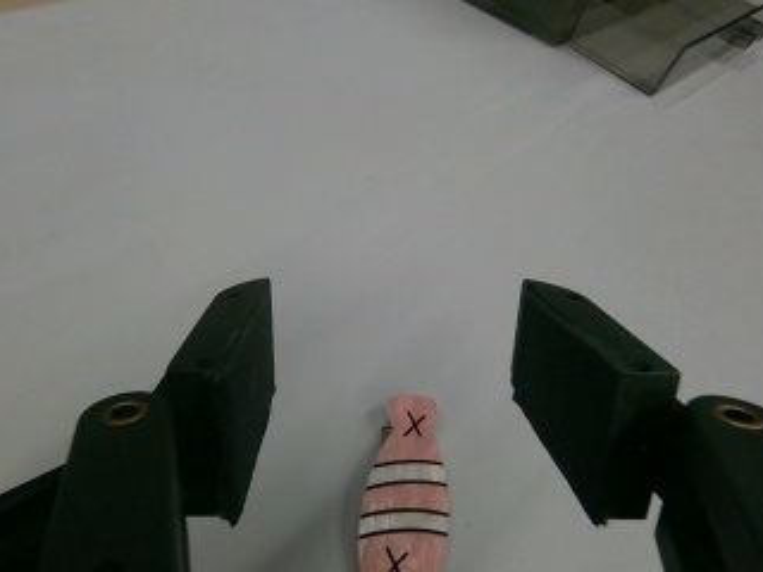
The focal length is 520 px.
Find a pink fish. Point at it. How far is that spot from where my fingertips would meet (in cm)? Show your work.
Where the fingertips would meet: pixel (394, 320), depth ~ 11.4 cm
Pink fish: pixel (404, 506), depth ~ 13.2 cm
Forward = object depth - fingertip depth = 13.2 - 11.4 = 1.8 cm
Right of the fingertips ~ 0.4 cm
Down from the fingertips ~ 4.9 cm
Distance = sqrt(forward**2 + right**2 + down**2) = sqrt(1.8**2 + 0.4**2 + 4.9**2) = 5.2 cm
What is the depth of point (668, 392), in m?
0.070
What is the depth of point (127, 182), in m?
0.206
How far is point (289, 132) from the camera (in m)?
0.239
